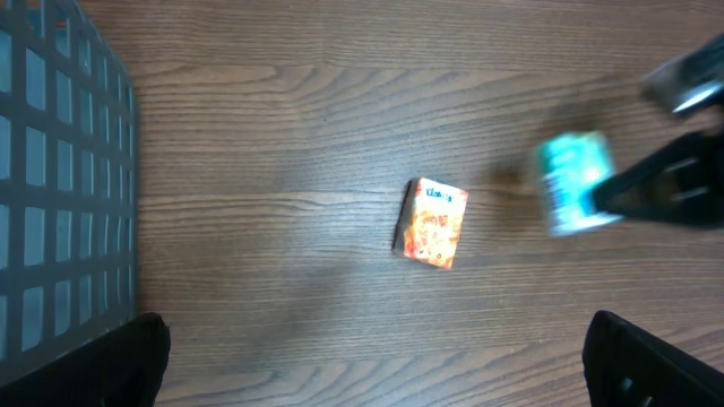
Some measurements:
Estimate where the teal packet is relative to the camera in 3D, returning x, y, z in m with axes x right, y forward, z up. (0.166, 0.289, 0.032)
